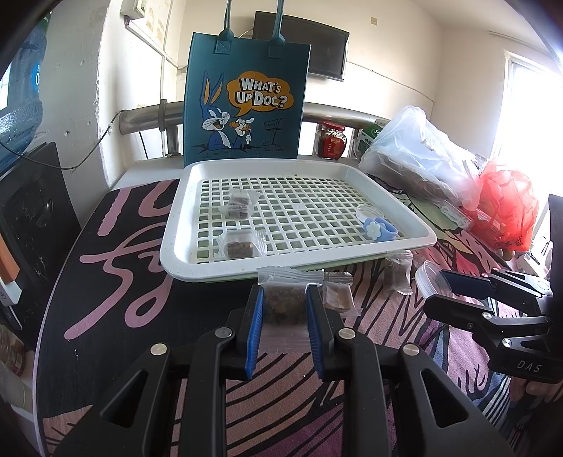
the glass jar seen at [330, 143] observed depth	526 mm
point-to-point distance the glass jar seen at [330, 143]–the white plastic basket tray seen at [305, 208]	330 mm
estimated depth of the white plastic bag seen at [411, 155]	430 mm
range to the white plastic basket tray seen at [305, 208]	289 mm
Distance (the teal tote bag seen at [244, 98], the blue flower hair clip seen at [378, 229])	365 mm
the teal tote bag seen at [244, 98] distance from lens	377 mm
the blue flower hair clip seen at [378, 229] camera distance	237 mm
